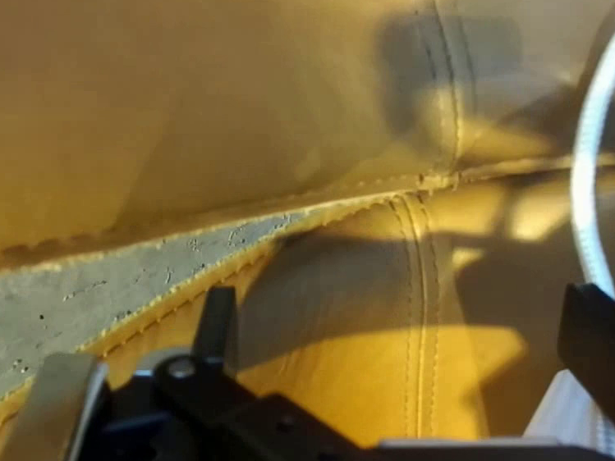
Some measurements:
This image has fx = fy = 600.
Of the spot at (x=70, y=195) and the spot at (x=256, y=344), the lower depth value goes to the spot at (x=70, y=195).
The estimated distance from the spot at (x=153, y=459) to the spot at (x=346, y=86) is ten centimetres.
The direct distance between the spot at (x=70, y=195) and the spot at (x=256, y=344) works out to nine centimetres.
